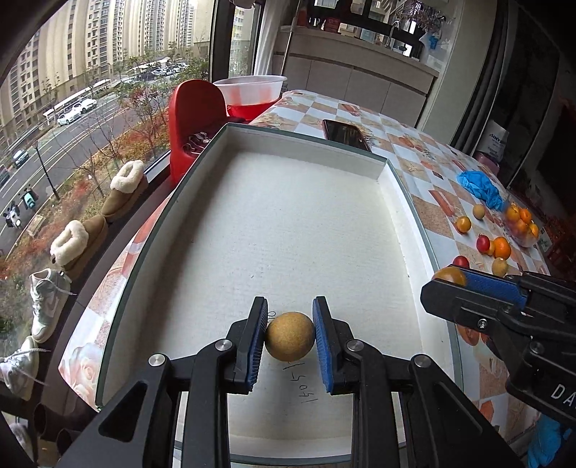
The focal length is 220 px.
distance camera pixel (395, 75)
Close to 107.1 cm.
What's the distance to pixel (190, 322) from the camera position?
Approximately 12.5 cm.
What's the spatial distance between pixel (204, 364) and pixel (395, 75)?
About 175.2 cm, straight-line.
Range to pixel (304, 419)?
10.0 cm from the camera.
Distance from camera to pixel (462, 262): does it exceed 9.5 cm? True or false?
True
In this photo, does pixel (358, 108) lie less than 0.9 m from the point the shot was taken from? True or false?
True
